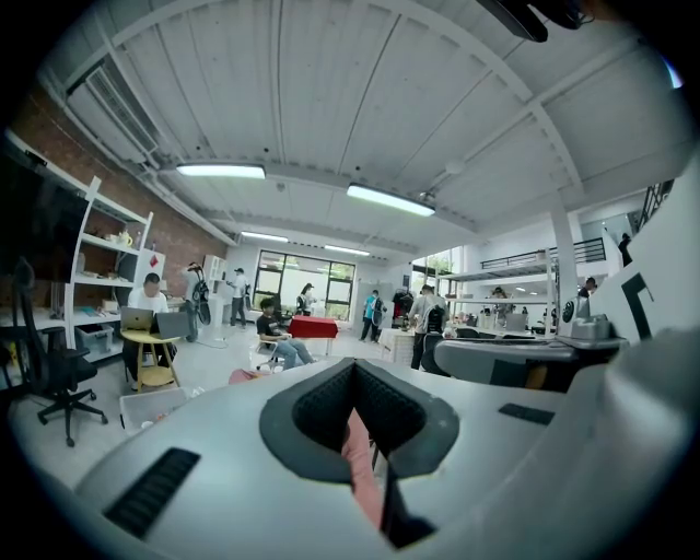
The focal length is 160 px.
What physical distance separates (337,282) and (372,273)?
47.34 inches

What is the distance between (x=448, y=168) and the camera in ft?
4.16

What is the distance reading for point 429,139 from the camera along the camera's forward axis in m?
1.26

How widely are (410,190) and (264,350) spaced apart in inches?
122.10

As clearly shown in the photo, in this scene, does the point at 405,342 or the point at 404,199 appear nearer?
the point at 404,199

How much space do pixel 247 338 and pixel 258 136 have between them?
12.524 ft

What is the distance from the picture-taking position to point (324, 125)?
125.8 centimetres

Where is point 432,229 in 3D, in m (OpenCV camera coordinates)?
(1.702, -1.034, 3.210)

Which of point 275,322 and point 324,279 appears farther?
point 324,279

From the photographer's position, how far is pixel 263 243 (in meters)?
4.69

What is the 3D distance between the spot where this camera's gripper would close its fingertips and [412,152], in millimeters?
2074

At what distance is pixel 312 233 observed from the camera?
3.74 metres

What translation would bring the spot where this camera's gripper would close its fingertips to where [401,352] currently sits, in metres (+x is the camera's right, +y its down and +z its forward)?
(0.810, 1.173, 2.396)

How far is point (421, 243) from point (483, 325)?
8.755 ft

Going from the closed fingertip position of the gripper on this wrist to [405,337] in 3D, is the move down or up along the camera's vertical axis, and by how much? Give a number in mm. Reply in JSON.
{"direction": "down", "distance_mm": 926}

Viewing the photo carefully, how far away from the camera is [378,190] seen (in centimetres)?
174.4

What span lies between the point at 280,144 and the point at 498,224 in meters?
3.46

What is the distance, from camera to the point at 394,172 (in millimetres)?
1836

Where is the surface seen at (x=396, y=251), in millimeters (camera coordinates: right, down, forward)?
(1214, -738, 4379)

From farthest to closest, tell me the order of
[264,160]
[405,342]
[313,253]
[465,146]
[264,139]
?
[313,253], [405,342], [264,160], [264,139], [465,146]

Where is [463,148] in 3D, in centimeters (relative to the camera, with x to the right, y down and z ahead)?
(114.0, -133.5, 123.7)

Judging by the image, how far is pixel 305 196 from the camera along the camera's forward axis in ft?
8.55

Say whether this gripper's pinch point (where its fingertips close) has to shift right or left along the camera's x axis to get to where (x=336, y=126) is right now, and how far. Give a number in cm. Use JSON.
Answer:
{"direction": "left", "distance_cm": 16.0}

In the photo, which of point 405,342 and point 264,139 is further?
point 405,342

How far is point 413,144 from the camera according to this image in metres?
1.37

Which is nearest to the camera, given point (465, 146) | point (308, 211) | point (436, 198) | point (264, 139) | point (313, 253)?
point (465, 146)

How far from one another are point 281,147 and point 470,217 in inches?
121.16
